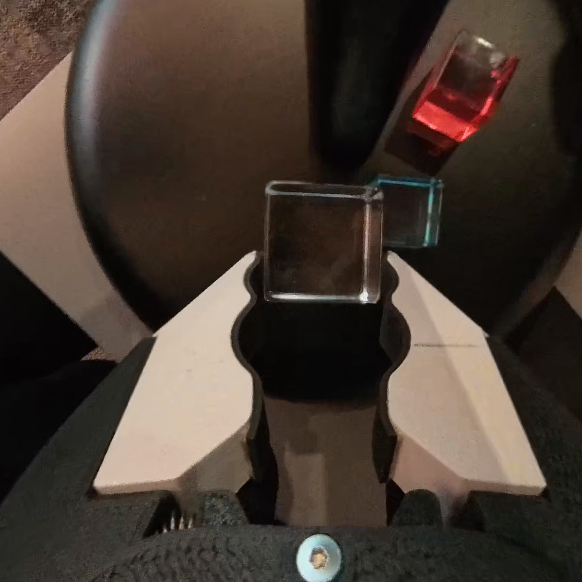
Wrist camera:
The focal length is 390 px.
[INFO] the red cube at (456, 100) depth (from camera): 5in
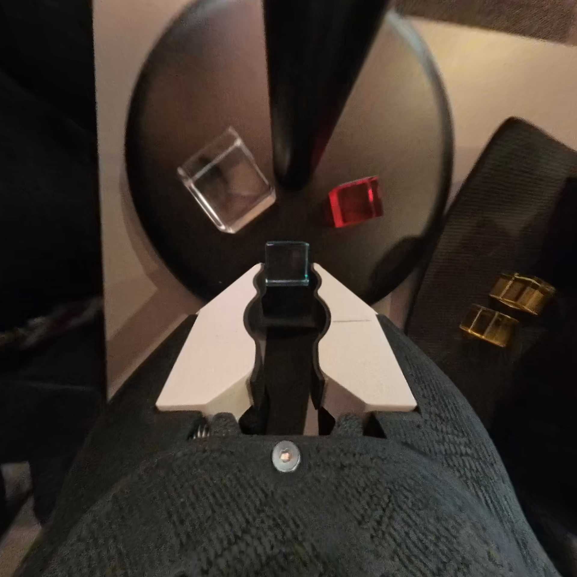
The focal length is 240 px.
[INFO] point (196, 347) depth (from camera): 3in
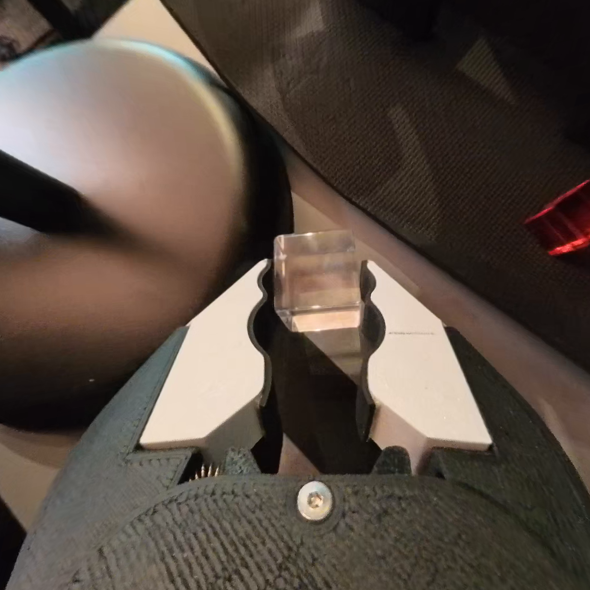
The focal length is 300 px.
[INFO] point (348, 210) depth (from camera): 7in
